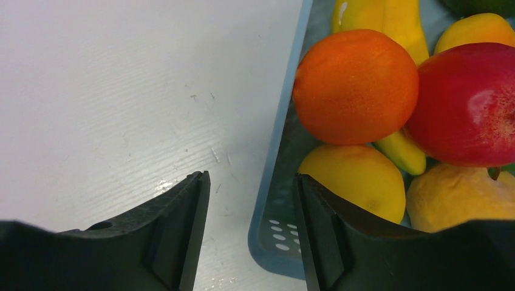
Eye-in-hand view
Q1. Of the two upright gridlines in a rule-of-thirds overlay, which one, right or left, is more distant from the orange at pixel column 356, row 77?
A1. left

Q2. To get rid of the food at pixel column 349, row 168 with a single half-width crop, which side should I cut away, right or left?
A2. right

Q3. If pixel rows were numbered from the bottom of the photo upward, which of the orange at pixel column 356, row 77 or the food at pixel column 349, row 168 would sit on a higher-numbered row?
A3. the orange

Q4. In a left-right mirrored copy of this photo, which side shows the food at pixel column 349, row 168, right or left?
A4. left

